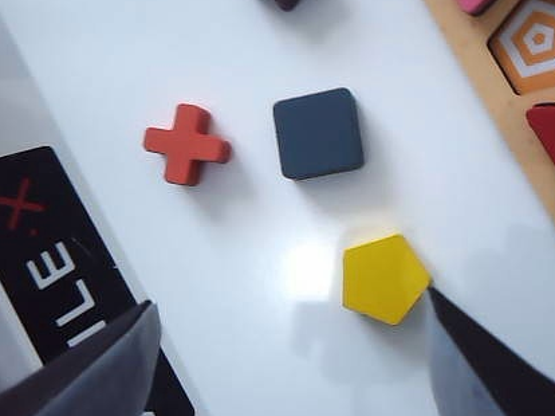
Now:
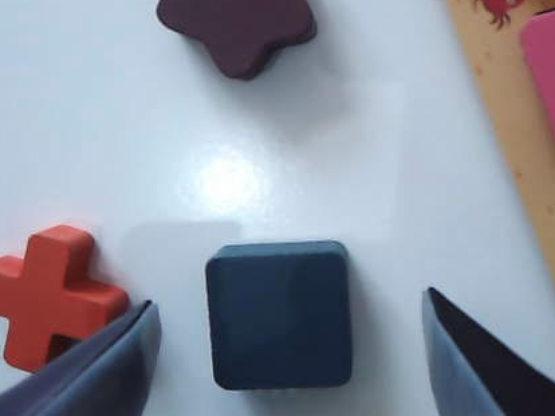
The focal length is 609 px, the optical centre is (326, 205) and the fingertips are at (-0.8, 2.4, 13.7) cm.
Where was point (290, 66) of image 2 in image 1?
[313, 0]
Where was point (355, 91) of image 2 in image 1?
[351, 7]
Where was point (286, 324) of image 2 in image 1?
[321, 133]
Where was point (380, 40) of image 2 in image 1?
out of view
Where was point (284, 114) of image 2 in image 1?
[313, 28]
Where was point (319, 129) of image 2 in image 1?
[333, 32]
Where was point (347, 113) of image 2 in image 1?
[347, 20]
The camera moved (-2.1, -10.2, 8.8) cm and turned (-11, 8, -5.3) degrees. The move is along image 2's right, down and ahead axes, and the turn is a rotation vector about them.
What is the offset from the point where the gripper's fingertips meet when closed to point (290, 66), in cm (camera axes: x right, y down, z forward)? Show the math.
In image 1: (313, 0)
Lens distortion: small
Without the rotation = (313, 0) rotated by (11, -8, 5.3) degrees = (249, -149)
Shift in y = -149 - 66 = -215 px
Pixels from centre = -149 - 205 = -354 px
Depth = (focal length × move down - pixels from centre × move ahead) / shift = (609 × (-10.2) - (-354) × 8.8) / (-215) = (-6211.8 - (-3115.2)) / (-215) = -3096.6 / (-215) = 14.4 cm
Right of the camera = (x - centre x) × depth / focal length = (290 - 326) × 14.4 / 609 = -0.9 cm
Down from the camera = (y - centre y) × depth / focal length = (66 - 205) × 14.4 / 609 = -3.3 cm
Offset = (right, down, depth) - fingertips = (-0.9, -3.3, 14.4) - (-0.8, 2.4, 13.7) = (-0.1, -5.7, 0.7) cm
If I closed now, would that point be between the fingertips? no
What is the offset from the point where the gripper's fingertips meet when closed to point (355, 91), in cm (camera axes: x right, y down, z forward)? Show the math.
In image 1: (351, 7)
Lens distortion: small
Without the rotation = (351, 7) rotated by (11, -8, 5.3) degrees = (290, -134)
Shift in y = -134 - 91 = -225 px
Pixels from centre = -134 - 205 = -339 px
Depth = (focal length × move down - pixels from centre × move ahead) / shift = (609 × (-10.2) - (-339) × 8.8) / (-225) = (-6211.8 - (-2983.2)) / (-225) = -3228.6 / (-225) = 14.3 cm
Right of the camera = (x - centre x) × depth / focal length = (355 - 326) × 14.3 / 609 = 0.7 cm
Down from the camera = (y - centre y) × depth / focal length = (91 - 205) × 14.3 / 609 = -2.7 cm
Offset = (right, down, depth) - fingertips = (0.7, -2.7, 14.3) - (-0.8, 2.4, 13.7) = (1.5, -5.1, 0.6) cm
If I closed now, would that point be between the fingertips? no
